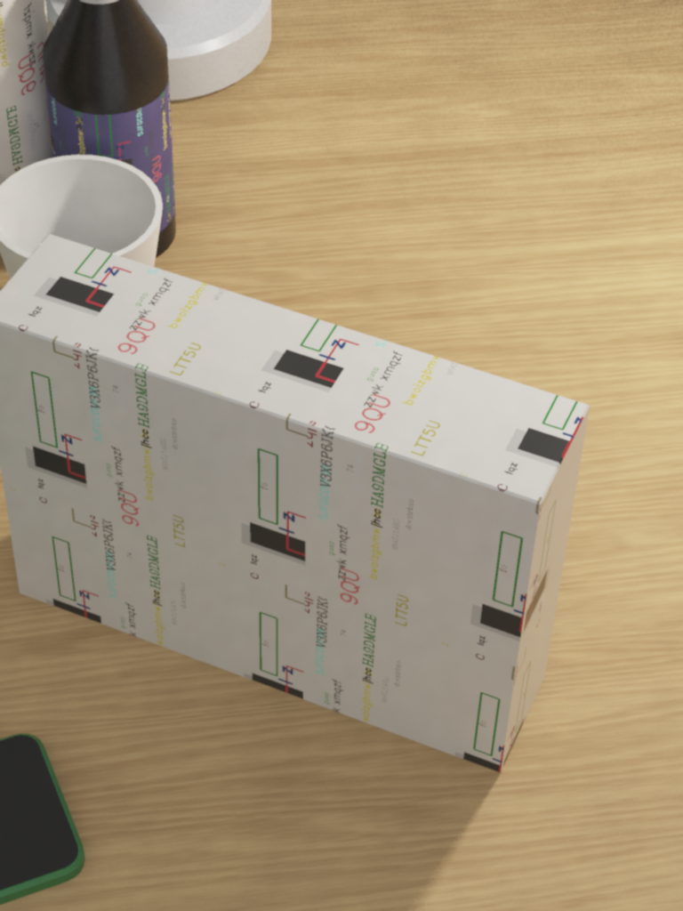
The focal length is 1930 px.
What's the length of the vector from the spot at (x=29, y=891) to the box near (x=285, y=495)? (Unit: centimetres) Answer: 17.8
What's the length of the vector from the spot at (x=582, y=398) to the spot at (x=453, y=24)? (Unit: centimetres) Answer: 31.1
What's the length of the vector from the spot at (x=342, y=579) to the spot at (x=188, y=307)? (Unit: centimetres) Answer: 11.7
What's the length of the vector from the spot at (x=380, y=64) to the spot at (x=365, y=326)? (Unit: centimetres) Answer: 22.0
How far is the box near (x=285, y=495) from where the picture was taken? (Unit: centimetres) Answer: 70.7
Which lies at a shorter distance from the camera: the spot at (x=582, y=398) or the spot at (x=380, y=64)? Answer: spot at (x=582, y=398)
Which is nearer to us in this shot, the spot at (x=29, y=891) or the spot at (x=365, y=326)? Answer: spot at (x=29, y=891)
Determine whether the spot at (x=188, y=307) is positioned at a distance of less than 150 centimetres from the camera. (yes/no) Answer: yes
